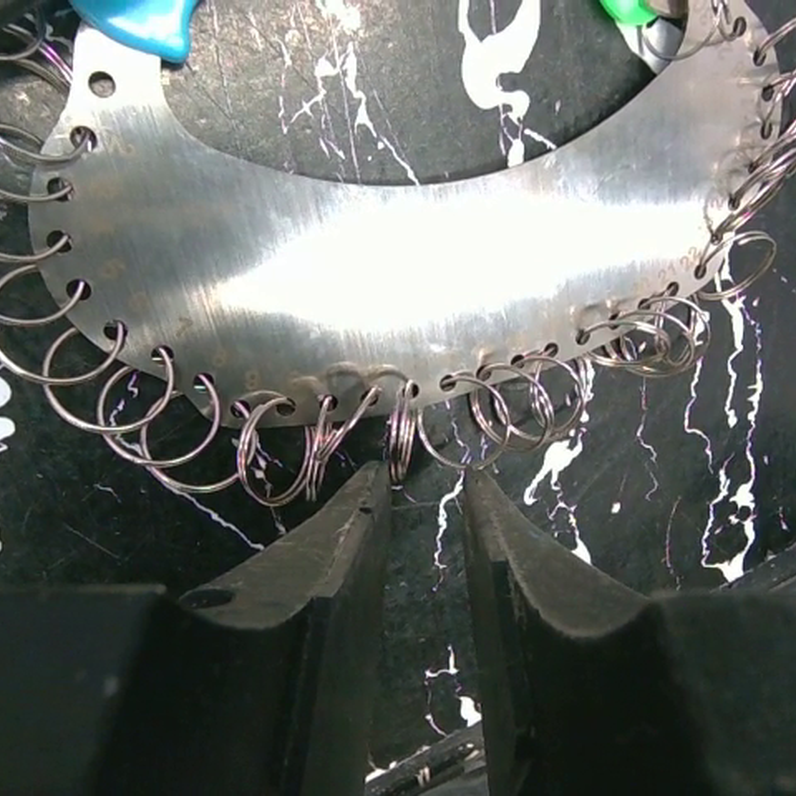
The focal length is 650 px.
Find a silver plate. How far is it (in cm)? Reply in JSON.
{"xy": [302, 289], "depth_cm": 13.6}
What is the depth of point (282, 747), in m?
0.063
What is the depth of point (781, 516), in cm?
23.0
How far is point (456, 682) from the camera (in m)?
0.194
